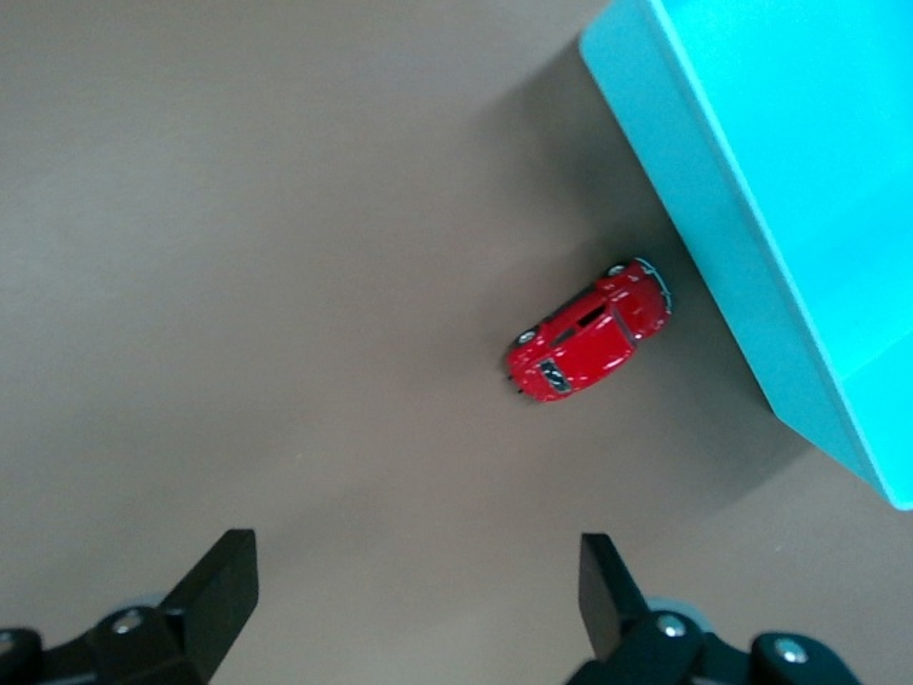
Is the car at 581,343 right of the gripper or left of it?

Right

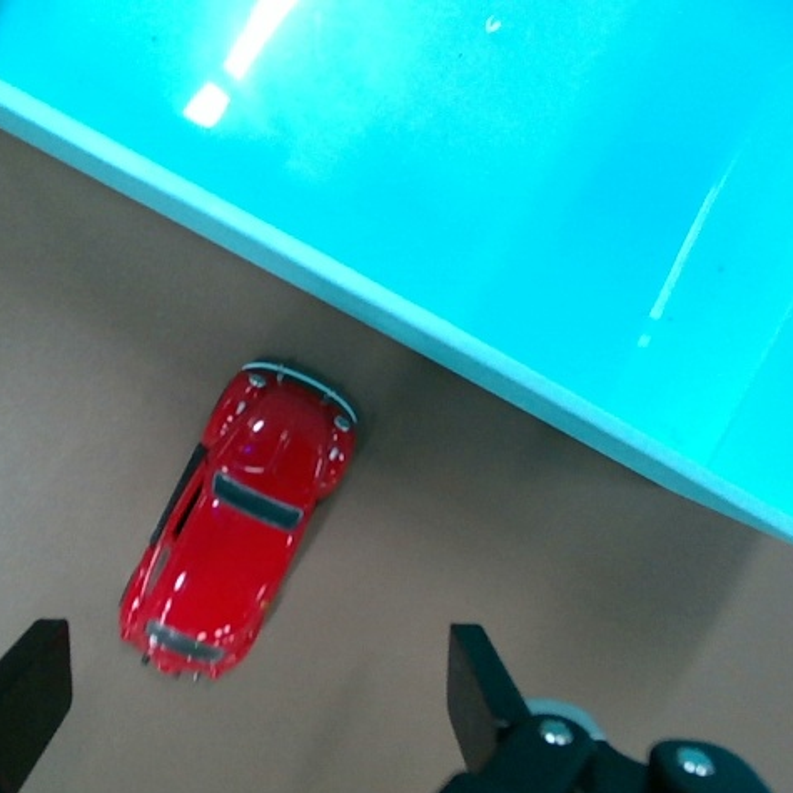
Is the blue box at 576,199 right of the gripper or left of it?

Right

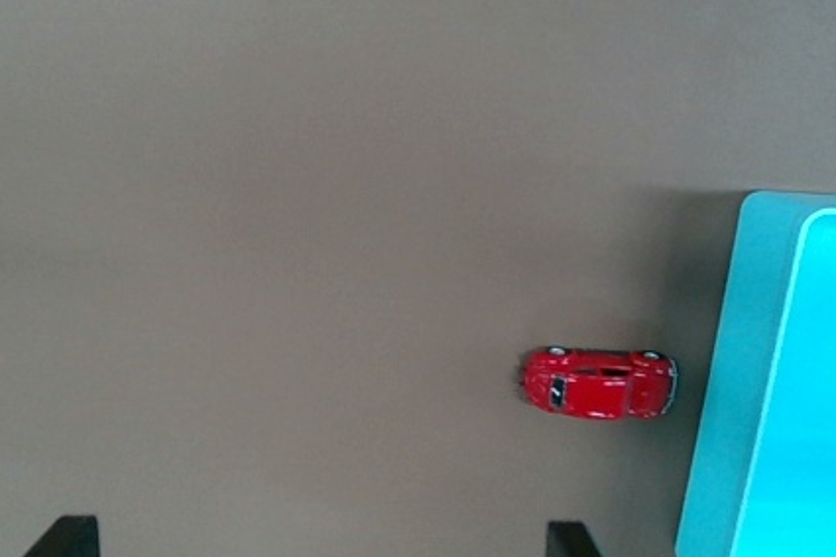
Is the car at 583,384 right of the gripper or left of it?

Right

